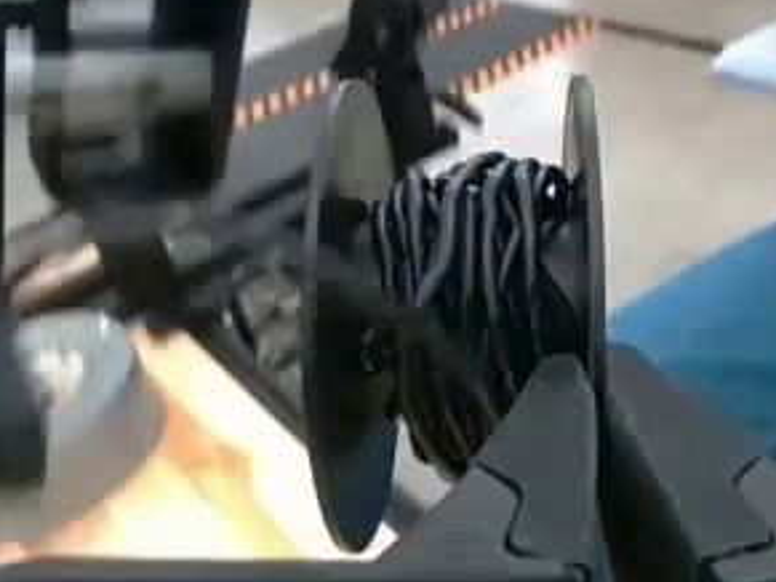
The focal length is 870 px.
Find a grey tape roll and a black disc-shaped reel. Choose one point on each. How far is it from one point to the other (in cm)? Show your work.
Grey tape roll: pixel (78, 351), depth ≈ 51.2 cm
Black disc-shaped reel: pixel (353, 380), depth ≈ 13.6 cm
Difference in the image plane ≈ 23.9 cm
Depth difference = 51.2 − 13.6 = 37.6 cm
Distance = √(difference in the image plane² + depth difference²) = √(23.9² + 37.6²) = 44.6 cm
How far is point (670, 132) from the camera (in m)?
2.248
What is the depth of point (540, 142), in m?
2.297
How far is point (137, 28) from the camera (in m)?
0.164
